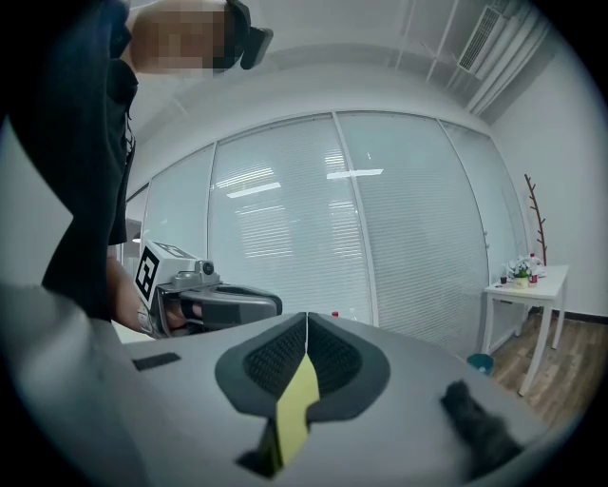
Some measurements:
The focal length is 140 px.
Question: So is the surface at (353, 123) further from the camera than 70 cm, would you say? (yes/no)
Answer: yes

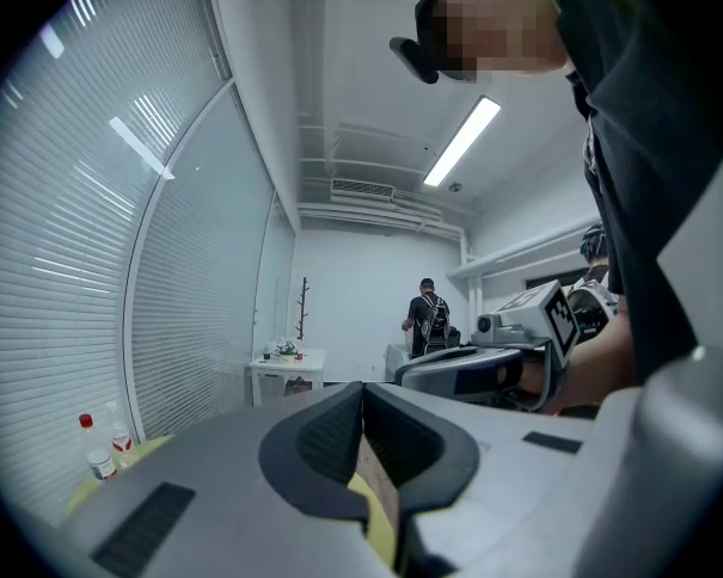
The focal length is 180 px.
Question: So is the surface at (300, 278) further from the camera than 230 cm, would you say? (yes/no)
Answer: yes

